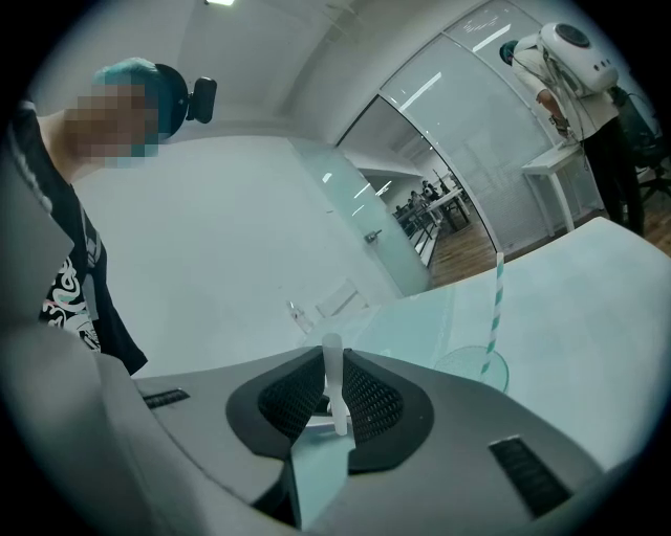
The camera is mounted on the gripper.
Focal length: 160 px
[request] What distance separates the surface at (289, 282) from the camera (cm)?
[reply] Around 89 cm
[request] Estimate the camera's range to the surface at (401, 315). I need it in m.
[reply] Around 0.43 m
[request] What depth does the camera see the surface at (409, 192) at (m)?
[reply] Around 3.05 m
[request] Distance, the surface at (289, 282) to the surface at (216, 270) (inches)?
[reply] Around 16 in
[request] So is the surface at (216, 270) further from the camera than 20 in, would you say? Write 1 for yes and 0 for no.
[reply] 1
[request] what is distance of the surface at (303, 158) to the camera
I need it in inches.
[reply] Around 55 in
